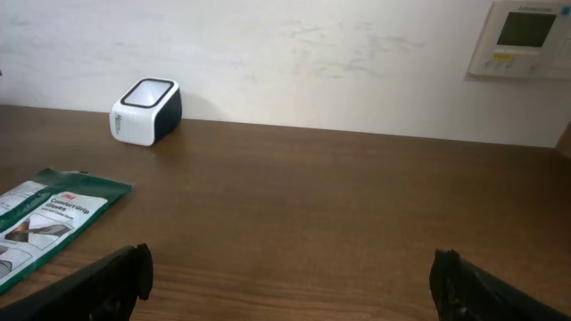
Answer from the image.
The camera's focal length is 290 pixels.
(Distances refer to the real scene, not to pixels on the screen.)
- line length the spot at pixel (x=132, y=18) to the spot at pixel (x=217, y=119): 9.7 inches
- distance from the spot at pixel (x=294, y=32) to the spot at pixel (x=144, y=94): 11.8 inches
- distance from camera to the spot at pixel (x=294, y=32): 21.2 inches
